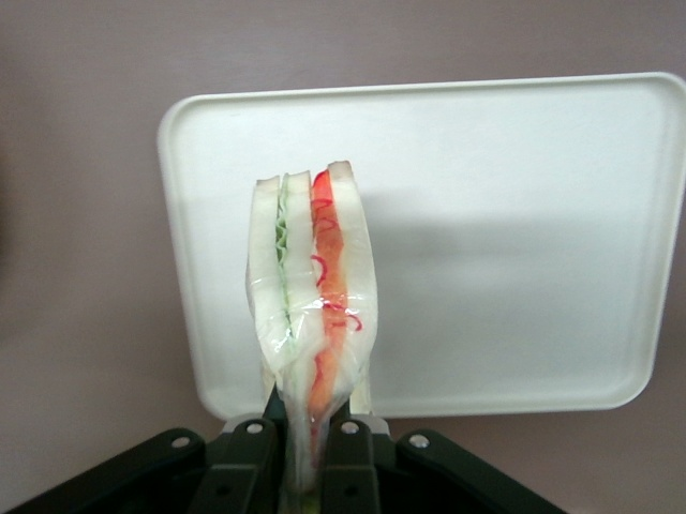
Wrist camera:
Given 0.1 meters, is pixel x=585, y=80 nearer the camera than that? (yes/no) no
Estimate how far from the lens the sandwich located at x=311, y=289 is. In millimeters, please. Estimated at 136 millimeters.
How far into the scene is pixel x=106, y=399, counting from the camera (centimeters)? That's 36.7 centimeters.
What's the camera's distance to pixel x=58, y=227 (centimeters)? The depth is 32.5 centimeters.
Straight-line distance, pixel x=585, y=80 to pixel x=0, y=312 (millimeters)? Roughly 490 millimeters.
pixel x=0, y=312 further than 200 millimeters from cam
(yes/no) yes
